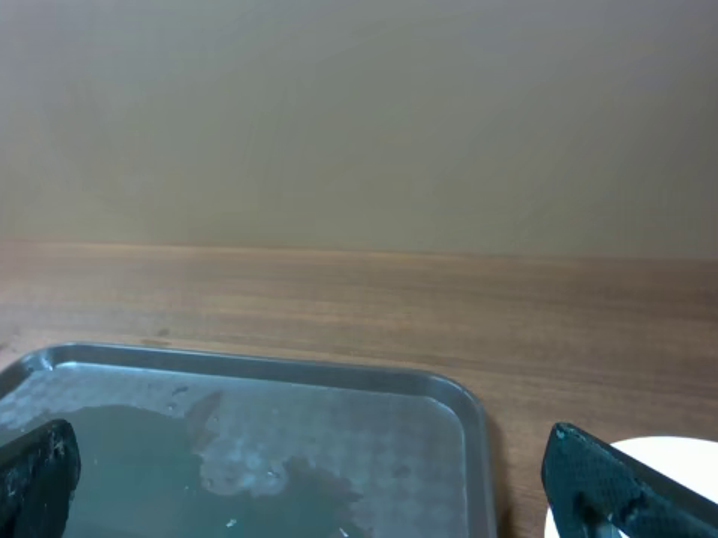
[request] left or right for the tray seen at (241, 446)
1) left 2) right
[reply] 1)
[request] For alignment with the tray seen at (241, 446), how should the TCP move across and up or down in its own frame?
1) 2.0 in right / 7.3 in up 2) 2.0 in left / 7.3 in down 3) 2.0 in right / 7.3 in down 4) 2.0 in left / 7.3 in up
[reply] 2)
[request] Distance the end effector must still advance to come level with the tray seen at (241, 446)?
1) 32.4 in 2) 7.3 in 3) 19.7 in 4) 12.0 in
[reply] 2)
